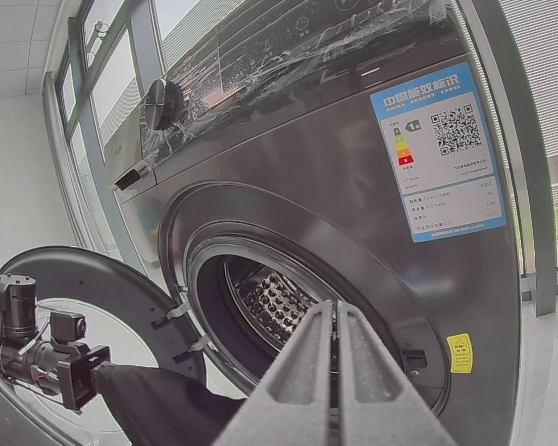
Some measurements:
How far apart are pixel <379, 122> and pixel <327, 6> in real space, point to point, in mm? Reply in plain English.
The direct distance between pixel <379, 122> and pixel <327, 6> works out to 89 millimetres.
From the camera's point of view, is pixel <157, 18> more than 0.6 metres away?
yes
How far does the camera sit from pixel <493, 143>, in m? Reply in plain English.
Pixel <493, 143> has a depth from the camera of 0.115 metres.
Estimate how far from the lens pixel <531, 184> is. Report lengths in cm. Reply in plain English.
Looking through the camera, pixel <531, 184> is about 43.9 centimetres away.
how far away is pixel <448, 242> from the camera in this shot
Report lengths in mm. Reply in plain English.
Looking through the camera, pixel <448, 242> is about 156 millimetres away.
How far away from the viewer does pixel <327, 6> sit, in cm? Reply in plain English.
Seen from the camera, pixel <327, 6> lies at a depth of 13.0 centimetres.
